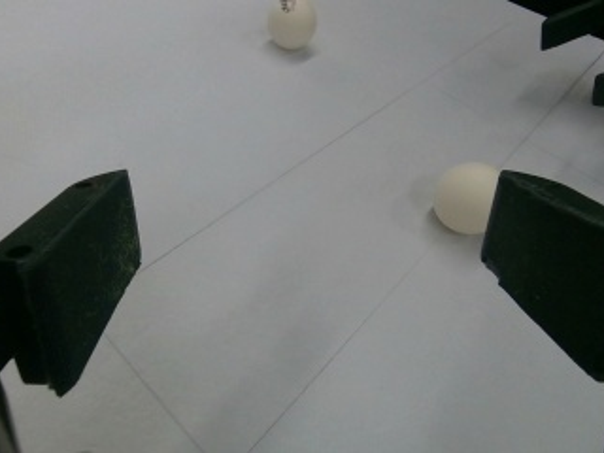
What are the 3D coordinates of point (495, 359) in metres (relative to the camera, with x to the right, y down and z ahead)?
(0.091, 0.063, 0.197)

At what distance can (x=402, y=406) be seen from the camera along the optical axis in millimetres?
174

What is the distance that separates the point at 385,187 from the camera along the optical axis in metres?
0.257

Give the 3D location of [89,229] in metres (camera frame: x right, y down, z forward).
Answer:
(-0.040, 0.001, 0.075)

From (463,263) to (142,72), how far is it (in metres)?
0.248

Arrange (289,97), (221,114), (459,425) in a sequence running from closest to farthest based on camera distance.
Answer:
(459,425)
(221,114)
(289,97)

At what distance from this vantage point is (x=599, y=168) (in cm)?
31.2

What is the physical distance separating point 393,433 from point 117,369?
0.115 meters

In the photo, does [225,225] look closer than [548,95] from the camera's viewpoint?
Yes

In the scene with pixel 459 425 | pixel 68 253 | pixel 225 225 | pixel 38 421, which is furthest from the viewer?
pixel 225 225

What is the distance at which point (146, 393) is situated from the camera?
0.518ft

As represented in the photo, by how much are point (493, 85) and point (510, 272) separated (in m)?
0.326

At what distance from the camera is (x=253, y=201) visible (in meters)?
0.230

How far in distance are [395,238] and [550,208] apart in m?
0.153

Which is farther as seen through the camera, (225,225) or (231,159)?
(231,159)

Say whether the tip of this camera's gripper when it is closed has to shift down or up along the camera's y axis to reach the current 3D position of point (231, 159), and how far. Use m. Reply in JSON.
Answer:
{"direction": "up", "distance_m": 0.036}

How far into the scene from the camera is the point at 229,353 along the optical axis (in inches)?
6.86

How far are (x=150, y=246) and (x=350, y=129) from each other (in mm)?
159

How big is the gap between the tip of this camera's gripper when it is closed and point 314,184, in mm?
141

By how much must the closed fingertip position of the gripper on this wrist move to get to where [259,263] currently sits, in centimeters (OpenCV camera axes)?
(-2.2, 2.3, 9.8)

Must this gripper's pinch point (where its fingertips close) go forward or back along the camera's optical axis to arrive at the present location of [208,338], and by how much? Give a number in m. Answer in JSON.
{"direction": "forward", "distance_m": 0.068}

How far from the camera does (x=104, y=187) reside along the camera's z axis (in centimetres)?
8.2

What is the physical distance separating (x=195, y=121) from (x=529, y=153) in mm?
242

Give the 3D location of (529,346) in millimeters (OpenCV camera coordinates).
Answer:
(111, 59, 205)

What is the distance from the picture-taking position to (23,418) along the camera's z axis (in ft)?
0.473

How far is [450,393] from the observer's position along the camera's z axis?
0.597 feet

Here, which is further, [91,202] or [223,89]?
[223,89]
